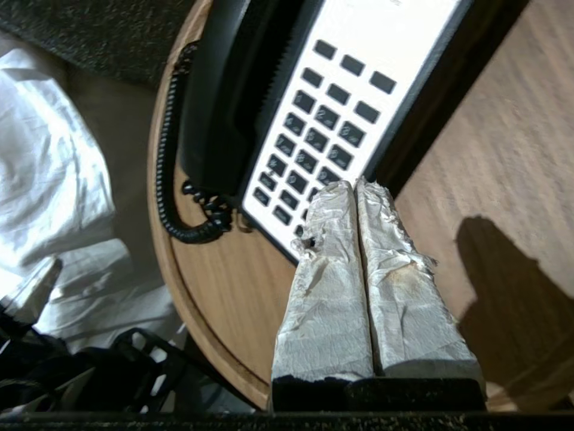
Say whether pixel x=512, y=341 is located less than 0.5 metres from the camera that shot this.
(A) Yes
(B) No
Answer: A
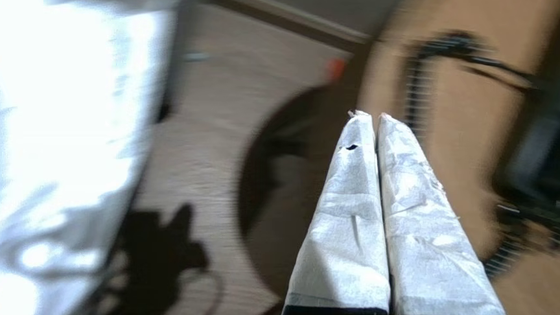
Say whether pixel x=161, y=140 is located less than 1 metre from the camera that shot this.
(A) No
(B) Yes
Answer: B
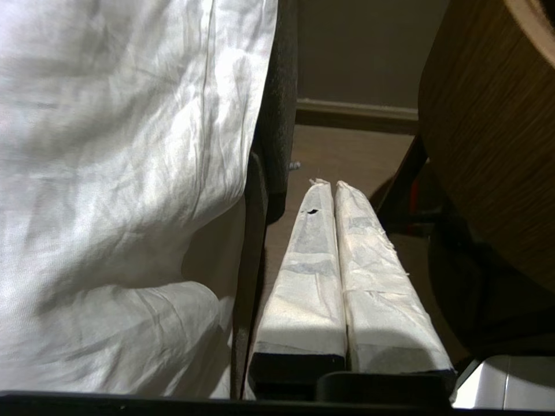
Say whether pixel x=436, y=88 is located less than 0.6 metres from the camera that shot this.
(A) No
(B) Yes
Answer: B
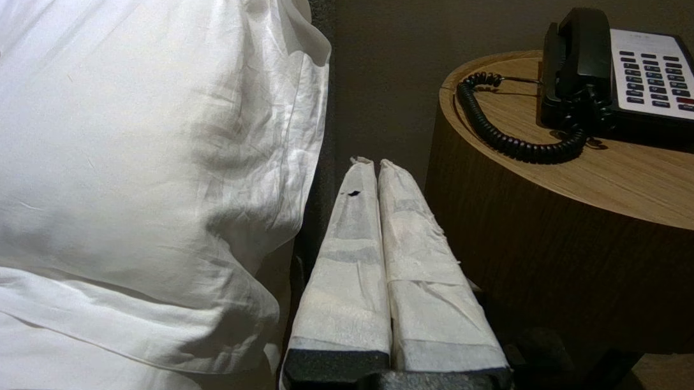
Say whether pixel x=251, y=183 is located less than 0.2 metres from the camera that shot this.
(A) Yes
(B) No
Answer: B
